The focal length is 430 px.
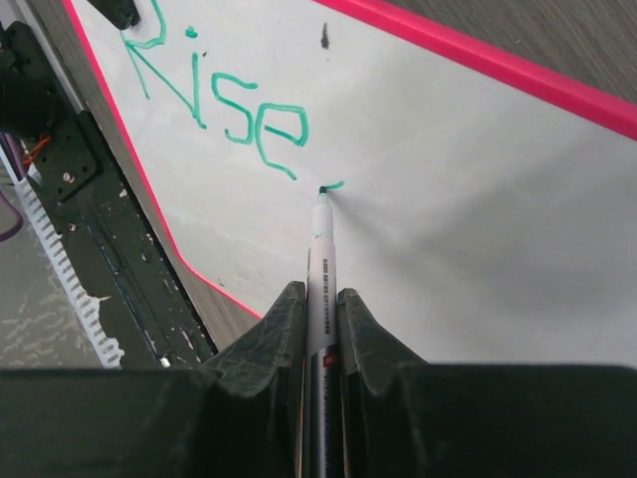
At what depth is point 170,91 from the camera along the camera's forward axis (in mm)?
202

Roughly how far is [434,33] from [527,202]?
0.057 metres

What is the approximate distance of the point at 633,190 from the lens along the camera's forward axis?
0.107 meters

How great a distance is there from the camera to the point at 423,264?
0.182m

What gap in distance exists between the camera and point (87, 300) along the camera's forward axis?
1.531ft

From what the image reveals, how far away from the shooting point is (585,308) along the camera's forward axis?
0.144 m

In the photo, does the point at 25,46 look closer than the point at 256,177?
No

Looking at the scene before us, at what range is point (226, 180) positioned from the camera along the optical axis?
23.3 centimetres

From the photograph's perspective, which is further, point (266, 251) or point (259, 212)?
point (266, 251)

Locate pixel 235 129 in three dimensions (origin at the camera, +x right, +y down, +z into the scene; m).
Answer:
(-0.037, -0.049, 0.195)

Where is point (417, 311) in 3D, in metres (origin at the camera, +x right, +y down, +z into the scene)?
(0.049, 0.036, 0.212)

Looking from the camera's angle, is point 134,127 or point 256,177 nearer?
point 256,177

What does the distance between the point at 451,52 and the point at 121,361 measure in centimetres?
45.6

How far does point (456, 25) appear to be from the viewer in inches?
13.38

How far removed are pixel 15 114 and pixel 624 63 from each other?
20.97 inches

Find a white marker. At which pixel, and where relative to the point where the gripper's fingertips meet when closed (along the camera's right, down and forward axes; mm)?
(320, 254), offset (-1, -15, 1)

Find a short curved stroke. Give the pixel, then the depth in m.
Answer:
[334, 183], 0.179 m

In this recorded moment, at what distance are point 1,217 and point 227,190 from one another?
414 mm

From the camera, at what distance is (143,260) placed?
444 millimetres
